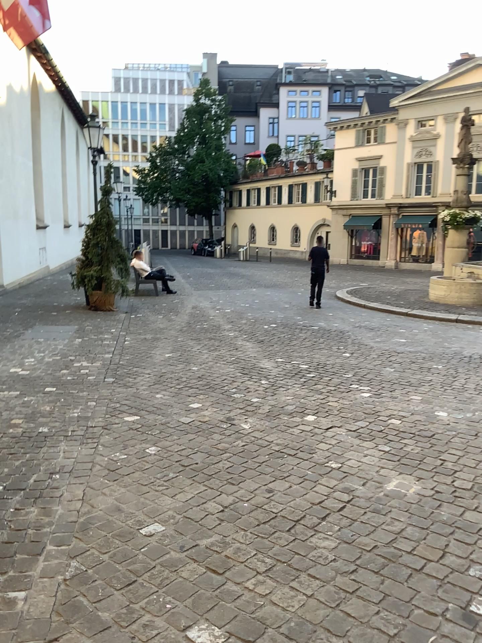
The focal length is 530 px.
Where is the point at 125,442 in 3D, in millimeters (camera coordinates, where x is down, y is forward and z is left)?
(847, 3547, 760)

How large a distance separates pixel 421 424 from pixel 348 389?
1017 mm

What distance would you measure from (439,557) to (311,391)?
2608 mm

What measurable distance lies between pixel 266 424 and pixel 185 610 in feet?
6.94

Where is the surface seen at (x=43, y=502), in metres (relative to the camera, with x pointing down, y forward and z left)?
(0.94, 2.69, 0.99)

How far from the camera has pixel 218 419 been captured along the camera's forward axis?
4059 mm

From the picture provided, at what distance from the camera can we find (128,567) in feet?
7.00

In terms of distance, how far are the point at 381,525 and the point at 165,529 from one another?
1001 millimetres

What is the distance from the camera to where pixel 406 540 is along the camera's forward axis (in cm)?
237

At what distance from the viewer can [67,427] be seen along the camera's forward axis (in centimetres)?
382

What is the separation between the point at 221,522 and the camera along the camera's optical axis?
8.22ft

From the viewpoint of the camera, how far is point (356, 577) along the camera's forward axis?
2090 millimetres

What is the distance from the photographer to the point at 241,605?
1.92 metres

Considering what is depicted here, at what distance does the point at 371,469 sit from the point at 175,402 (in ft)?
6.22

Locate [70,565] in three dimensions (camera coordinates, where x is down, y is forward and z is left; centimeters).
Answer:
(101, 215, 68)

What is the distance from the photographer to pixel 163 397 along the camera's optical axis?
15.2ft

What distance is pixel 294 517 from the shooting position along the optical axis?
2.56 metres
